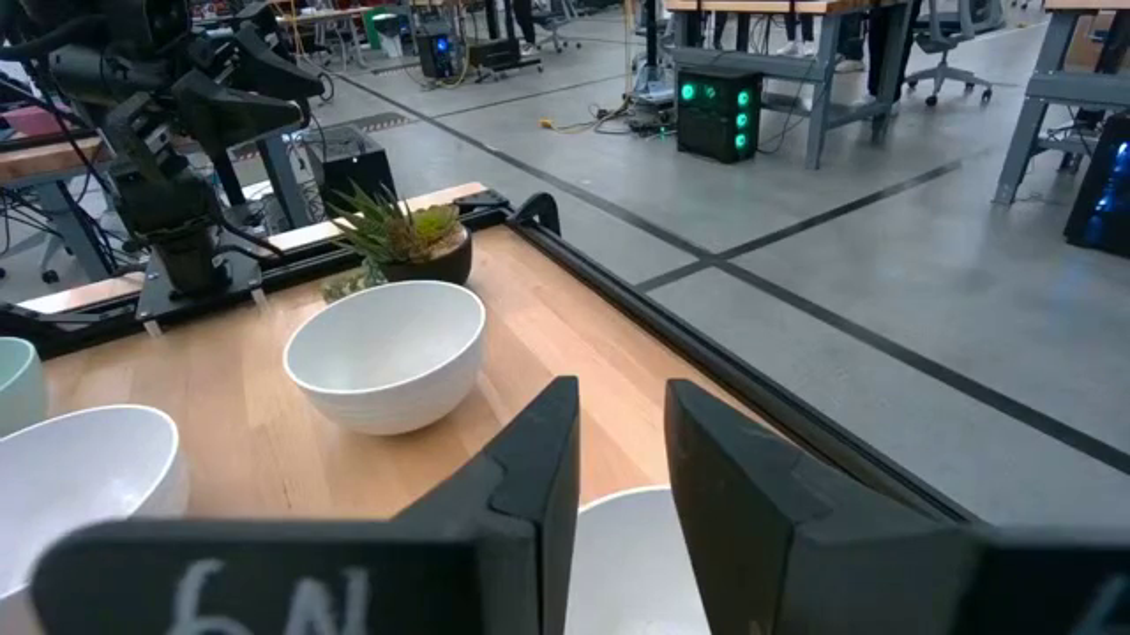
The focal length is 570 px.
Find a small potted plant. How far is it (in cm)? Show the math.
Location: (410, 244)
Edge pixels: (345, 235), (469, 233)
Size in the image = sqrt((469 - 345)**2 + (235 - 233)**2) = 124 px
Physical size ~ 12.4 cm
Distance = focal length * physical size / size in the image = 570 * 12.4 / 124 = 57.0 cm
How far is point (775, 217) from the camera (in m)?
2.855
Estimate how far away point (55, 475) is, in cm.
36.5
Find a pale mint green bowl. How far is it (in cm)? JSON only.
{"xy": [22, 369], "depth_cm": 42.8}
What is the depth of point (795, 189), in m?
3.138
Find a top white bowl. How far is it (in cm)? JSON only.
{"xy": [632, 590], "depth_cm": 28.3}
